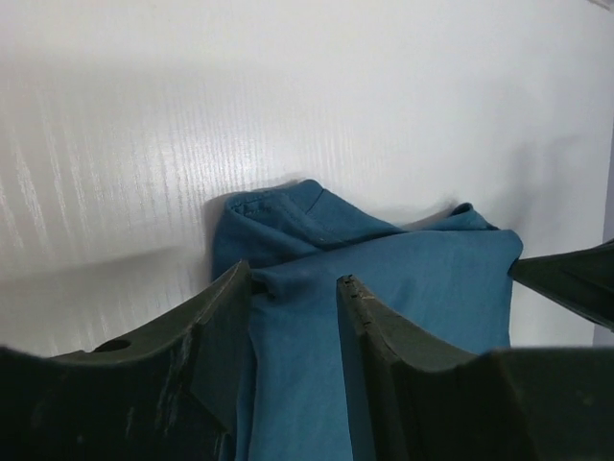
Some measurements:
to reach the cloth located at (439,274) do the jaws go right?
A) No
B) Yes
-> B)
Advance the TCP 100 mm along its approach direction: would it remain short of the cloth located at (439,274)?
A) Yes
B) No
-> B)
